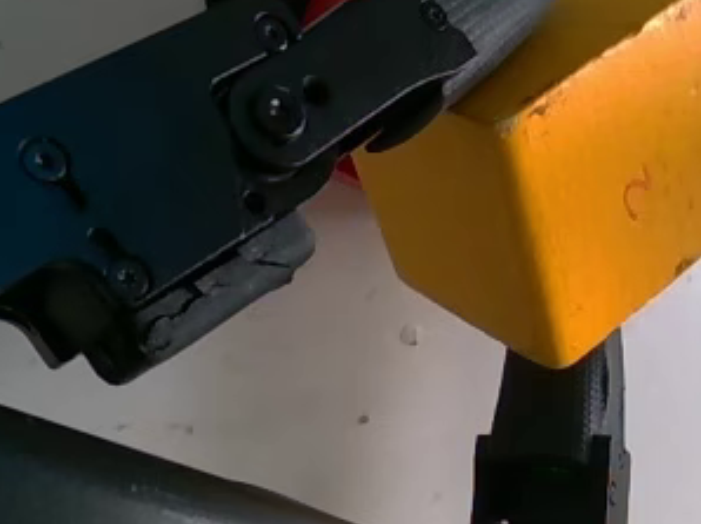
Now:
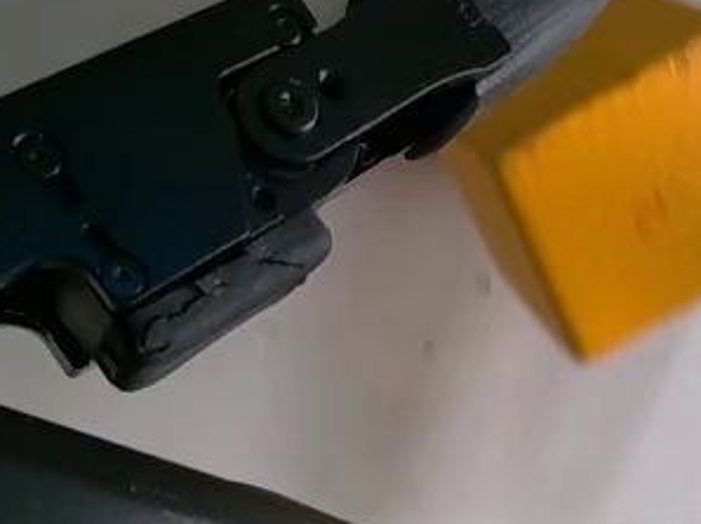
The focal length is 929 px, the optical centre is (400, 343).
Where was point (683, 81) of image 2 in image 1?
moved
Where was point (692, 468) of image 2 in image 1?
[659, 501]
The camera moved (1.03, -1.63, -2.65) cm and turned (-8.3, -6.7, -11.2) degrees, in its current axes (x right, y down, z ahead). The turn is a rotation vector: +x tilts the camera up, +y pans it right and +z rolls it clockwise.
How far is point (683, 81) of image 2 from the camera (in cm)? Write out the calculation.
Match in image 1: it moved, so can't triangulate
Depth by eye ≈ 15.2 cm
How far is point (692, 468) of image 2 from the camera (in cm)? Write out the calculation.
Match in image 1: (659, 501)
Lens distortion: small
Without the rotation = (659, 501) rotated by (8.3, 6.7, 11.2) degrees = (750, 428)
Disparity in x = 750 - 692 = 58 px
Pixels from centre = 750 - 400 = 350 px
Depth = (focal length × move right - pixels from centre × move ahead) / disparity = (929 × 1.03 - 350 × (-2.65)) / 58 = (956.87 - (-927.5)) / 58 = 1884.37 / 58 = 32.5 cm
